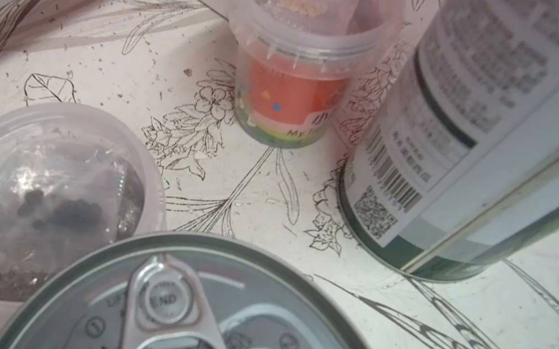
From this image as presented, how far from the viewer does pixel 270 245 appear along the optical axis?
0.17m

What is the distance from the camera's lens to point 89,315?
6.3 cm

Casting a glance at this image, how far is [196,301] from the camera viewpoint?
0.07m

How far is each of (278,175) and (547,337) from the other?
0.12m

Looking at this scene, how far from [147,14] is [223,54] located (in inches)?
2.34

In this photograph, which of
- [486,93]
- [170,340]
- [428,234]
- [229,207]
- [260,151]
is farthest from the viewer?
[260,151]

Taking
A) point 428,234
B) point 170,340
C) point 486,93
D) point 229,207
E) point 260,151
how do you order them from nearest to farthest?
point 170,340, point 486,93, point 428,234, point 229,207, point 260,151

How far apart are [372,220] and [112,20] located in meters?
0.19

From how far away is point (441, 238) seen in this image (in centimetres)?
15.0

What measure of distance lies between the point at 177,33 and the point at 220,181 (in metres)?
0.11

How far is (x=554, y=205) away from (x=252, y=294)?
3.75 inches

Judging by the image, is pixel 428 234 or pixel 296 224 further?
pixel 296 224

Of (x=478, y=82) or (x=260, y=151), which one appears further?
(x=260, y=151)

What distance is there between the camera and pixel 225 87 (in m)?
0.21

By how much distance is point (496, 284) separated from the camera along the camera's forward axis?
18.5 cm

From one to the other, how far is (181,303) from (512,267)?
169 mm

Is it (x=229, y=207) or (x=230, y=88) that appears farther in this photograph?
(x=230, y=88)

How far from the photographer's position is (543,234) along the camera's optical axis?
0.14 meters

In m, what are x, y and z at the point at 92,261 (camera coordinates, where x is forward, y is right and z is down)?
(0.068, -0.038, 0.017)

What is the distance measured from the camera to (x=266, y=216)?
0.18m

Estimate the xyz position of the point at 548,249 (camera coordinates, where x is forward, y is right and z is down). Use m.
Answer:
(0.200, 0.115, 0.033)

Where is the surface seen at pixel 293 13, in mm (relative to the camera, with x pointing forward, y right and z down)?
(160, 3, -60)

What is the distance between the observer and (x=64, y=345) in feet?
0.19
